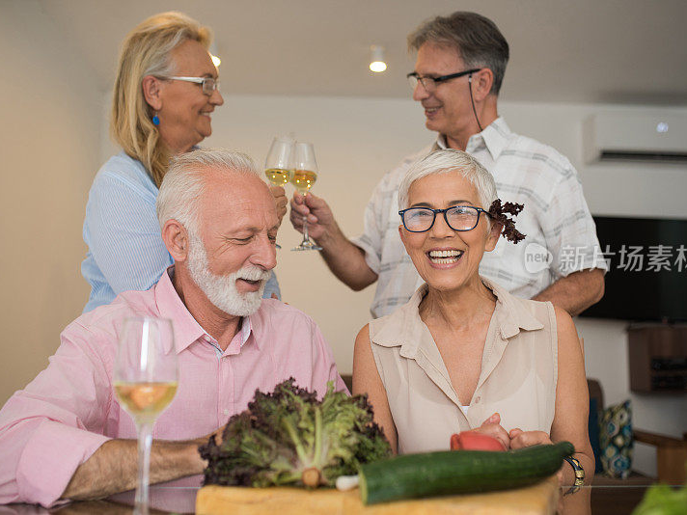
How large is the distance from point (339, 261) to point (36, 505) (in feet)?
5.90

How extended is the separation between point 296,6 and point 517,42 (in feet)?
5.21

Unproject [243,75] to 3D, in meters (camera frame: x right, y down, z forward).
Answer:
(-0.78, -1.42, 5.33)

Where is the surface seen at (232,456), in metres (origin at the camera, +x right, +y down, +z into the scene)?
(-0.17, 0.30, 1.04)

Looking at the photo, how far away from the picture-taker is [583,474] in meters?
1.56

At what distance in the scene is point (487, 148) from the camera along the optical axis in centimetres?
277

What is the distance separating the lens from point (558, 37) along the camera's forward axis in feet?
15.3

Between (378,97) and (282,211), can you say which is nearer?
(282,211)

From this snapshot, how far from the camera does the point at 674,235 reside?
571 centimetres

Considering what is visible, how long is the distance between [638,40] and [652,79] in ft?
2.66

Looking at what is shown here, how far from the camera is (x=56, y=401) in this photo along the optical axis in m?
1.47

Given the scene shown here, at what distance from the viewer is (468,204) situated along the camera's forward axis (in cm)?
187

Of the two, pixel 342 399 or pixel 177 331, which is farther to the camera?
pixel 177 331

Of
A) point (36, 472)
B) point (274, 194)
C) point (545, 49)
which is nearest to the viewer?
point (36, 472)

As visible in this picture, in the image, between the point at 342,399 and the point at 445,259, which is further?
the point at 445,259

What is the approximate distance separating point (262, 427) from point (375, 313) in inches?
77.9

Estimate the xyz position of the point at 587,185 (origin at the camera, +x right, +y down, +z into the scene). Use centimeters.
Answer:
(211, -62, 588)

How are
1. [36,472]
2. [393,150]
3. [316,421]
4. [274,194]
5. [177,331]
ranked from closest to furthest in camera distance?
[316,421] → [36,472] → [177,331] → [274,194] → [393,150]

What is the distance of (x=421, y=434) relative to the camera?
1.77m

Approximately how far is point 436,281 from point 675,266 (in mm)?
4725

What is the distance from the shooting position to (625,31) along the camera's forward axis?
15.0ft

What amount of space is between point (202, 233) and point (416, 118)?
14.1ft

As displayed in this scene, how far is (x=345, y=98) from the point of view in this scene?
579cm
